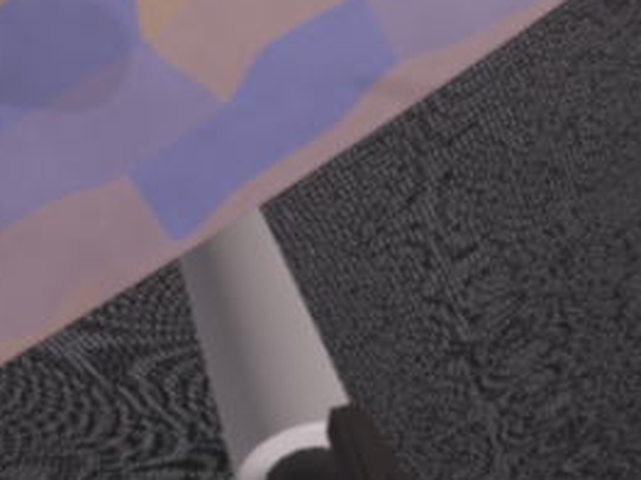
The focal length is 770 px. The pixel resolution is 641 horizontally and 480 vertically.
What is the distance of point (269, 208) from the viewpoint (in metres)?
1.493

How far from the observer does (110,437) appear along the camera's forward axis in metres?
1.696

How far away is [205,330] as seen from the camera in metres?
0.588

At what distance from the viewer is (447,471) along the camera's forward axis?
2137 mm

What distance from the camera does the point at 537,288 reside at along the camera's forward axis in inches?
72.81

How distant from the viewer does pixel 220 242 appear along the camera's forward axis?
64.8cm

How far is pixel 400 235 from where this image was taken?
1628 millimetres

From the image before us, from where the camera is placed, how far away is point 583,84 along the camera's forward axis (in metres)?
1.580
